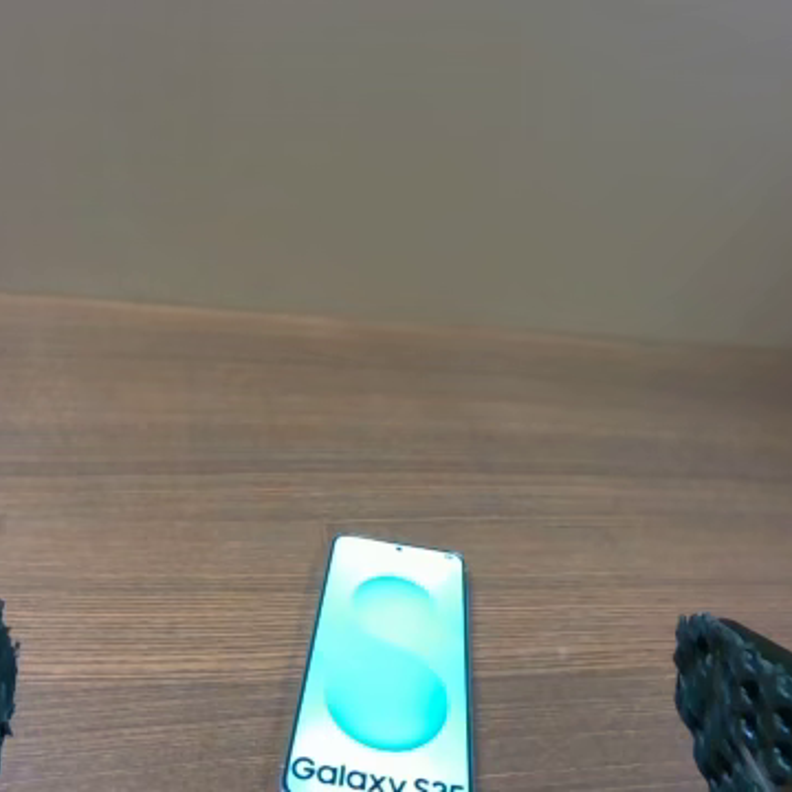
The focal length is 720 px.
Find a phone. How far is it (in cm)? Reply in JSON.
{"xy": [381, 735], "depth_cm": 27.7}
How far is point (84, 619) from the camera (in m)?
0.31
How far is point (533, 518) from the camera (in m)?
0.42
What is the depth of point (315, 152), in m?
0.55
